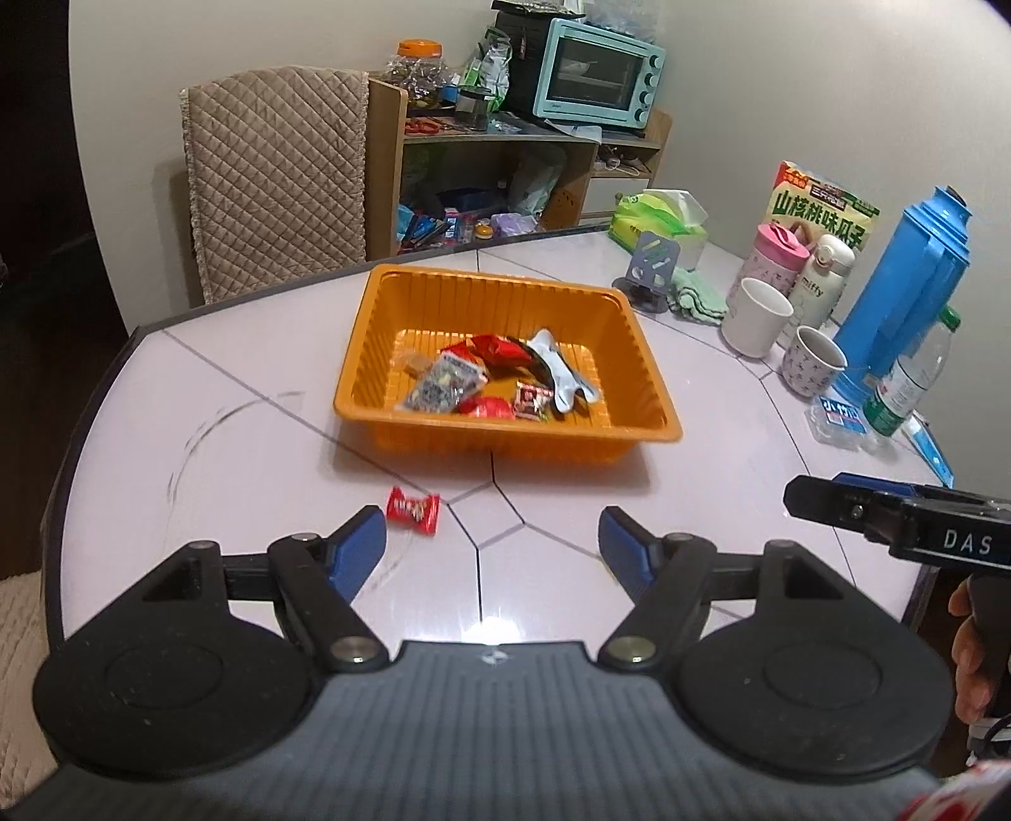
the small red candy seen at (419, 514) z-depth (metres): 0.341
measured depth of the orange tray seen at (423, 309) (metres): 0.494
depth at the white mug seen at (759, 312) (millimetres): 532
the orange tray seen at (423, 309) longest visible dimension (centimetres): 27.6
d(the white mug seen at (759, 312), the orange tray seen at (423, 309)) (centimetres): 42.0
